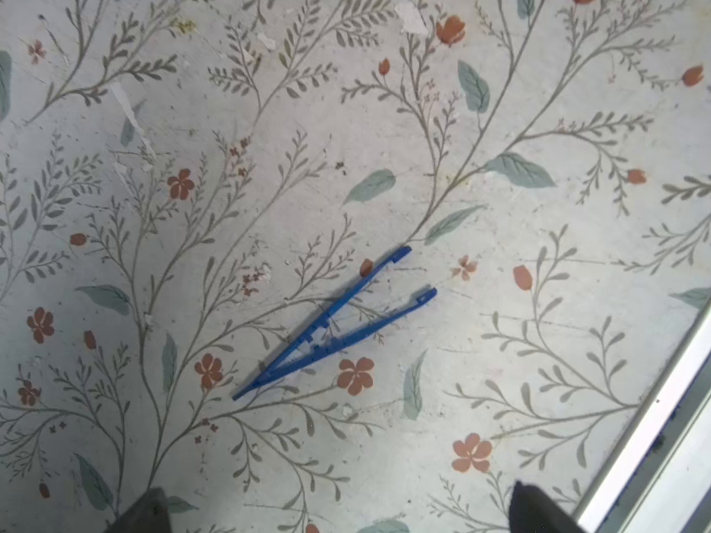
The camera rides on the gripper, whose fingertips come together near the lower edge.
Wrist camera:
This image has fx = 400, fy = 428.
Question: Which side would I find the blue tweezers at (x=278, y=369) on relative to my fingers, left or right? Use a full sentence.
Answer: Aligning the TCP with the blue tweezers at (x=278, y=369) requires a shift to the left.

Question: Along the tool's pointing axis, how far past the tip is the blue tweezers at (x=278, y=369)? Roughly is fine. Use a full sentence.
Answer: Projected onto the approach axis, the distance from the fingertips to the blue tweezers at (x=278, y=369) comes to 4 inches.

